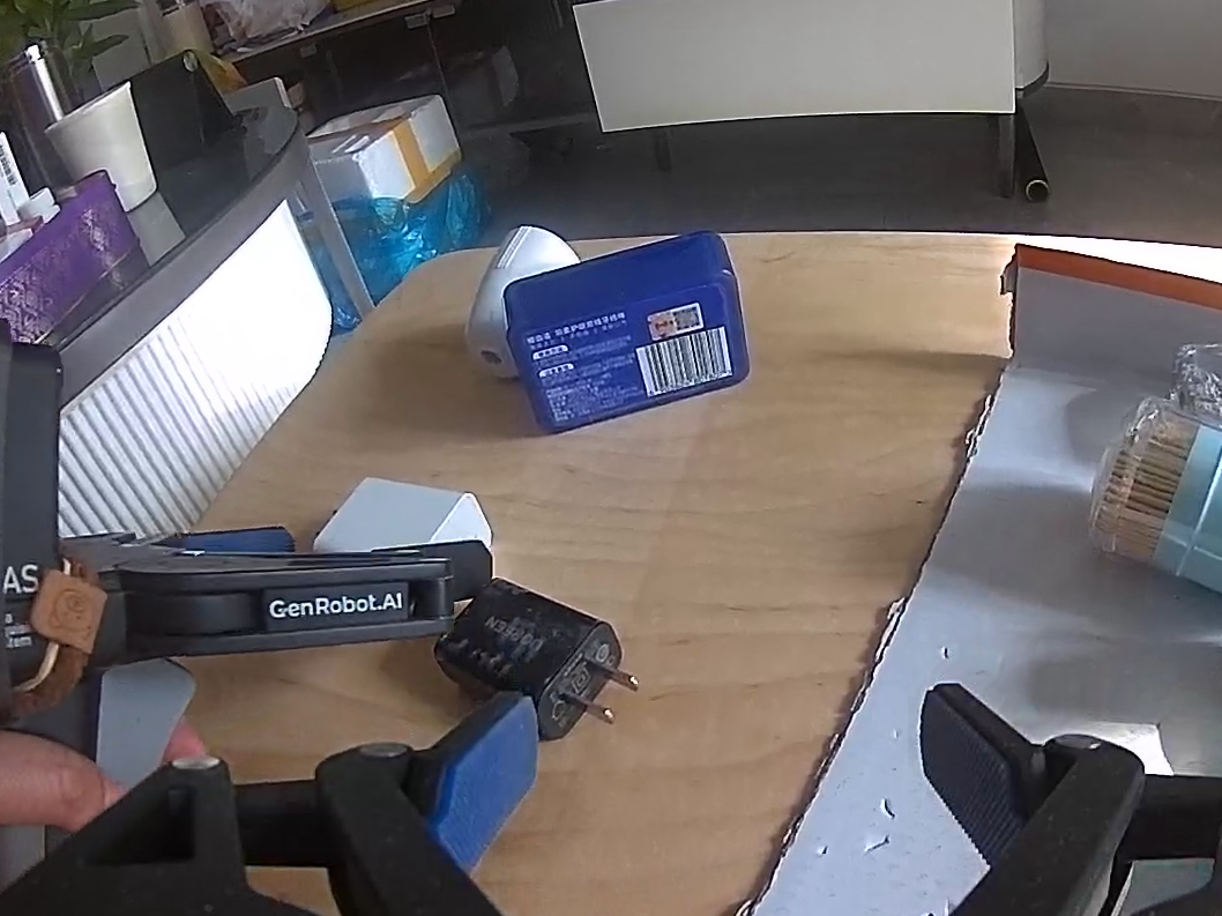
1. Could a parallel gripper set to 20 cm close around the blue dental-floss box?
yes
